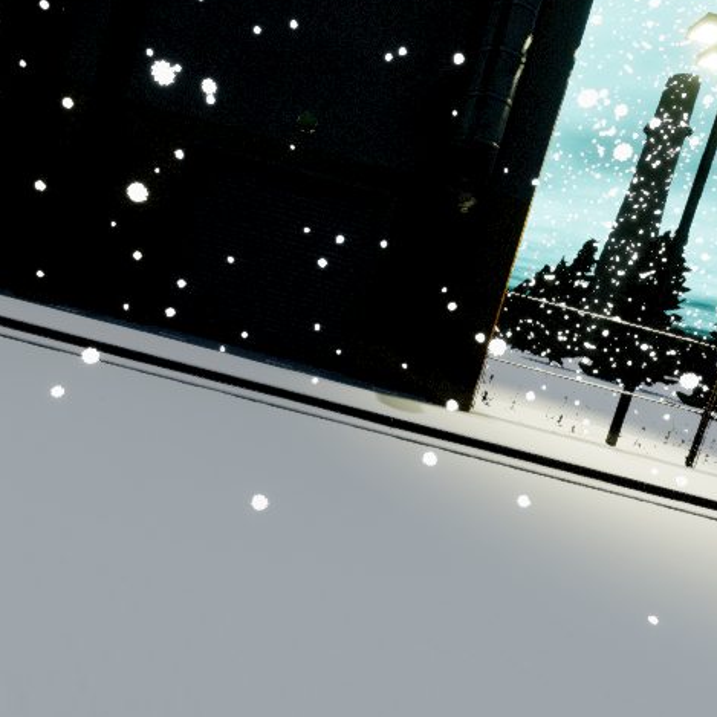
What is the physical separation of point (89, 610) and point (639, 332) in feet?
155

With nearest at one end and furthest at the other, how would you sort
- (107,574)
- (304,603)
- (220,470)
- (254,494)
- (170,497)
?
(107,574) < (304,603) < (170,497) < (254,494) < (220,470)

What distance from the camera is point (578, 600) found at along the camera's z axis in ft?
16.6

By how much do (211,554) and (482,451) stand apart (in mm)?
6303

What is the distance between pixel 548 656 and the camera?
4.02 meters

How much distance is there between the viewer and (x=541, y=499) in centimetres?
782

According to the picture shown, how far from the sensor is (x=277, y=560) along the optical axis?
426 cm

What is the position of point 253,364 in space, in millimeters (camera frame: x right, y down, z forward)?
(-2305, 131, 10498)

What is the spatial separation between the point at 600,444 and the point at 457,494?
6880 mm

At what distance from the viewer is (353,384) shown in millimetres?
11331

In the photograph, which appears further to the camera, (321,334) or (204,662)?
(321,334)

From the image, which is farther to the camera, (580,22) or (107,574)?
(580,22)

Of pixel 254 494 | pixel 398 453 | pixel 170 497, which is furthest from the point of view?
pixel 398 453

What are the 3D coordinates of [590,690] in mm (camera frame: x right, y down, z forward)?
(1713, 2459, 3775)

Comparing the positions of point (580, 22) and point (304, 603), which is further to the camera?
point (580, 22)

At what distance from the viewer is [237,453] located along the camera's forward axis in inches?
246

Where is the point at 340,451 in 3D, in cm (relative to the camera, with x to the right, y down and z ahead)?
(-30, 140, 739)

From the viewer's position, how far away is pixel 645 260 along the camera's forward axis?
4195 centimetres

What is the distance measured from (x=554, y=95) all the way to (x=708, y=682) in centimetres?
1064

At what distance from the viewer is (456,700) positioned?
3.30 meters

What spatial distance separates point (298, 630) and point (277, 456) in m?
3.18

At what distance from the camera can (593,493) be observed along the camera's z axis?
29.3 feet

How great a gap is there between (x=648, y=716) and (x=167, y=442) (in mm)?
5248
